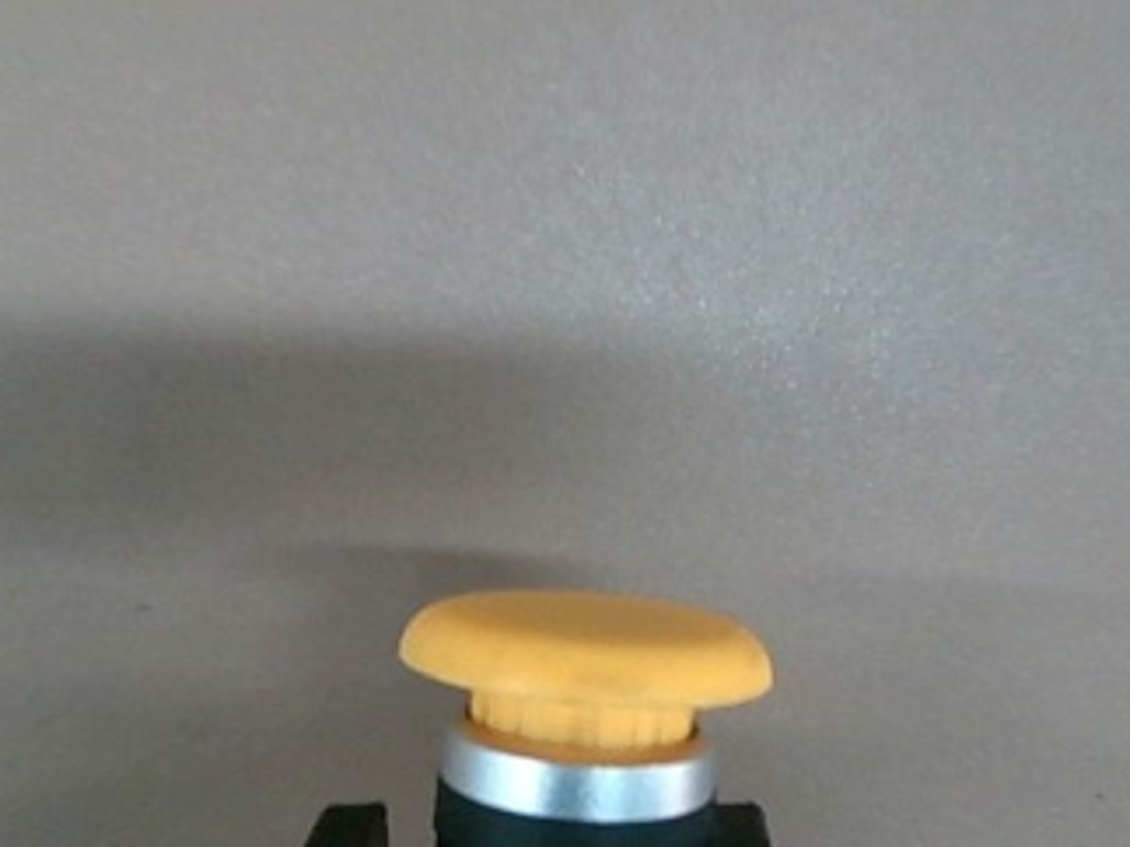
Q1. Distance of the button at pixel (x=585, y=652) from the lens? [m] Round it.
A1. About 0.13 metres

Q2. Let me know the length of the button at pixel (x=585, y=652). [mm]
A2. About 39 millimetres

